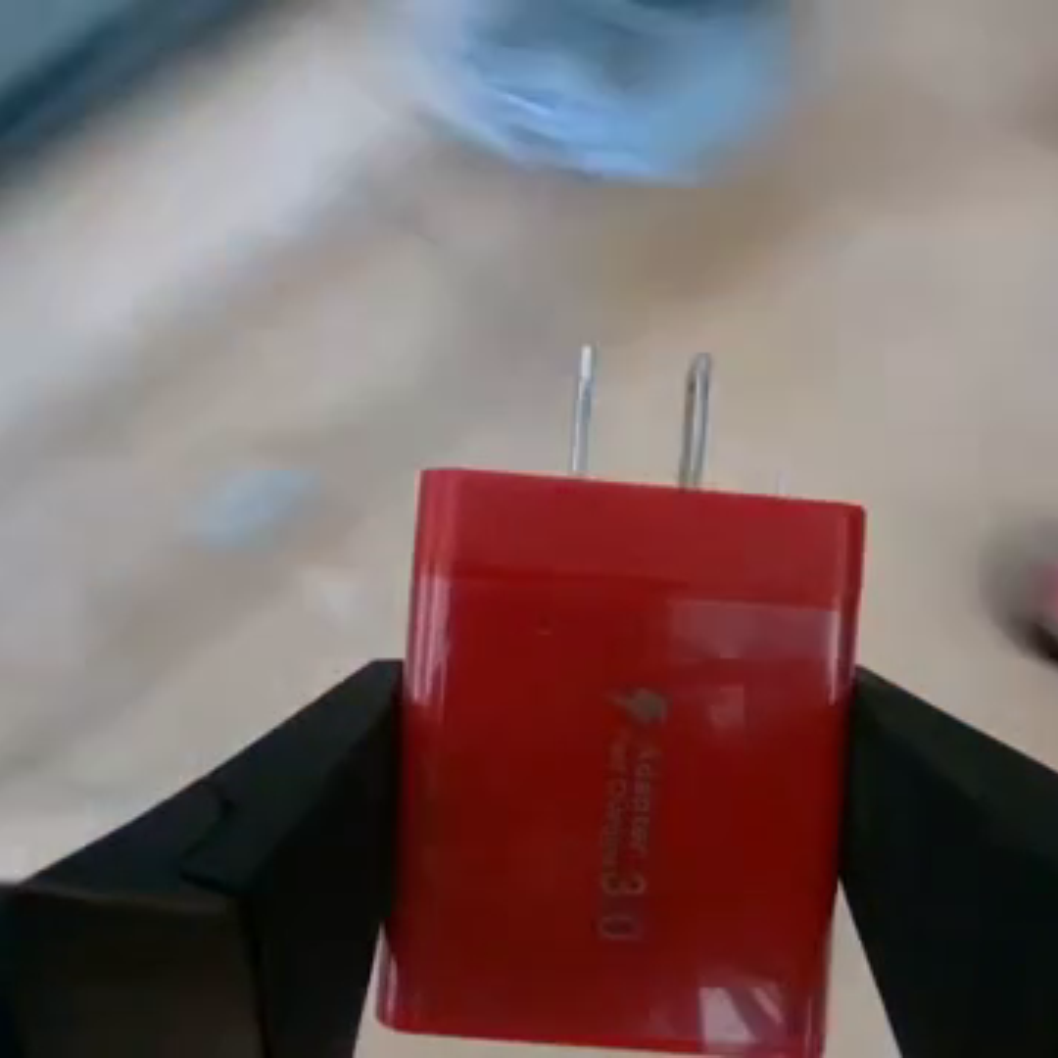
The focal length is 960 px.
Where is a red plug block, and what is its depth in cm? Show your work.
Location: (630, 671)
Opposite edges: (402, 747), (841, 784)
Size in the image = sqrt((841 - 402)^2 + (784 - 747)^2) = 441 px
True size: about 4.3 cm
Depth = focal length * true size / size in the image = 960 * 4.3 / 441 = 9.4 cm
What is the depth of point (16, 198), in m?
0.412
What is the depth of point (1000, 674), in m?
0.283
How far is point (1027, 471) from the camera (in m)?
0.301
